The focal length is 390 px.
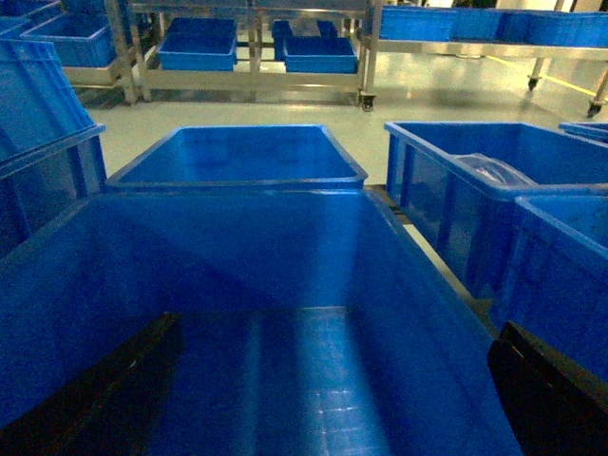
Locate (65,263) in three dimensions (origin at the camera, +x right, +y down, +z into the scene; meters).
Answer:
(-0.230, 0.025, 0.358)

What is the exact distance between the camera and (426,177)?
0.692 metres

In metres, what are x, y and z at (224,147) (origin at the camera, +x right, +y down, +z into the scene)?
(-0.191, -0.197, 0.845)

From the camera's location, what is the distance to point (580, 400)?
2.80 inches

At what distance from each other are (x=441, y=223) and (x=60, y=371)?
21.21 inches

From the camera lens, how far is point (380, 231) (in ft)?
1.279

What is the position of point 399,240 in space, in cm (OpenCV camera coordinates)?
(7.8, 0.4, 34.0)

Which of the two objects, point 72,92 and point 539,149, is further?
point 539,149

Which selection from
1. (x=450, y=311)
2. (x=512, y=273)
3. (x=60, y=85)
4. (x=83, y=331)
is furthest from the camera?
(x=60, y=85)

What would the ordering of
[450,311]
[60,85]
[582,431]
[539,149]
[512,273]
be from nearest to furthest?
[582,431], [450,311], [512,273], [60,85], [539,149]

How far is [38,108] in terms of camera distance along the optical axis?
62.9 centimetres

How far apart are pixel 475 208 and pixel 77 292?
0.483 meters

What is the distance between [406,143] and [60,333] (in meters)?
0.655

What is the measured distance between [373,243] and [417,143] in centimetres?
36.6

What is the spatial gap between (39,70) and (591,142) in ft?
3.333

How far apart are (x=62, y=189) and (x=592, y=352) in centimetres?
79.0

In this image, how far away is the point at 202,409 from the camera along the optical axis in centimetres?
36.7

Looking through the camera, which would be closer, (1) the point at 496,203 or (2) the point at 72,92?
(1) the point at 496,203

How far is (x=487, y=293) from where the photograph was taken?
0.509 m

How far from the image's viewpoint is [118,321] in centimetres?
46.2

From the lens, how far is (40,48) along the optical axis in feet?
2.213

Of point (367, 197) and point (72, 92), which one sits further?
point (72, 92)

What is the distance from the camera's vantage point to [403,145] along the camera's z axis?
80.2 centimetres
